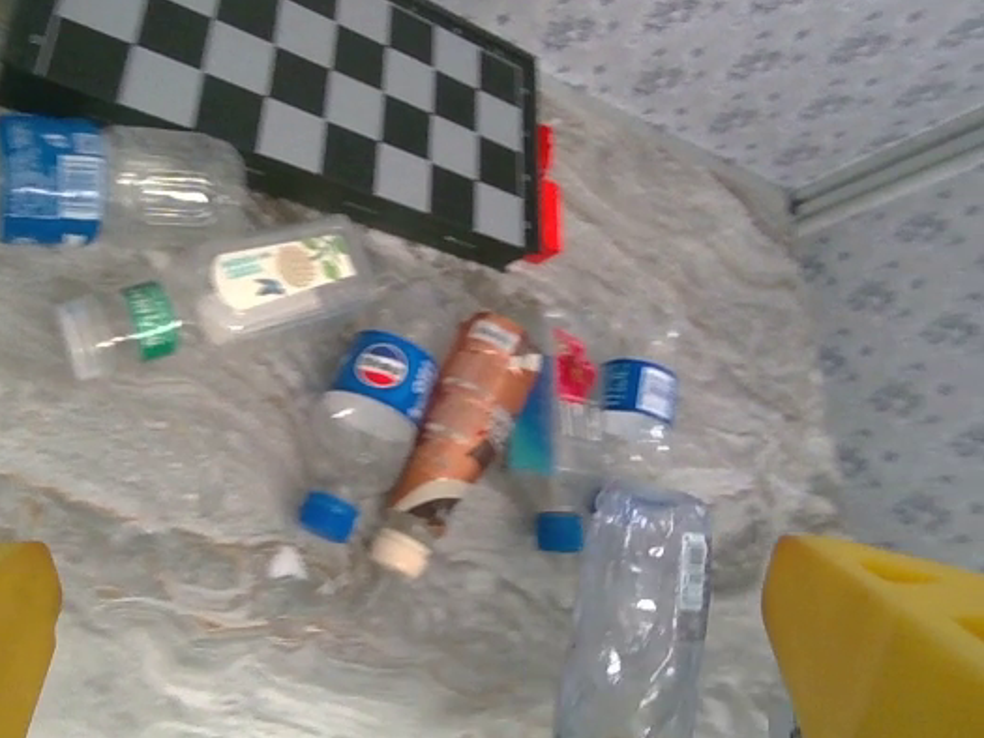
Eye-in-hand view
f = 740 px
Operator: How far from the camera would you say the blue-labelled bottle @ (364, 420) is?
Robot: about 402 mm
Operator: For the blue-labelled bottle @ (364, 420), what's the left/right correction for the gripper?
Robot: 22 mm to the left
Operator: the depth at the blue label @ (53, 158)?
Robot: about 339 mm
Operator: side-to-side offset of the blue label @ (53, 158) from fingertips
Robot: 164 mm to the left
